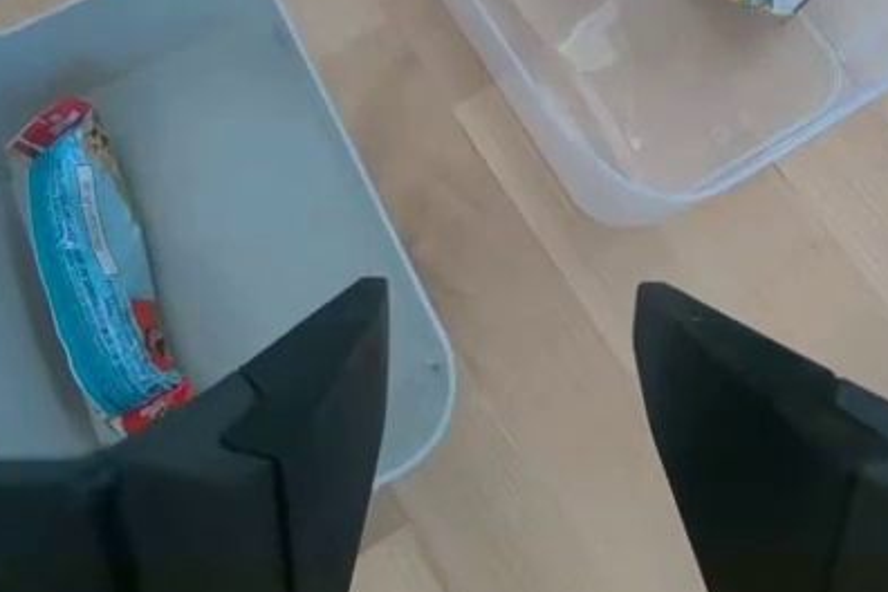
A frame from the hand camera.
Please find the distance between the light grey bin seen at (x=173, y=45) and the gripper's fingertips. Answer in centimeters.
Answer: 23.9
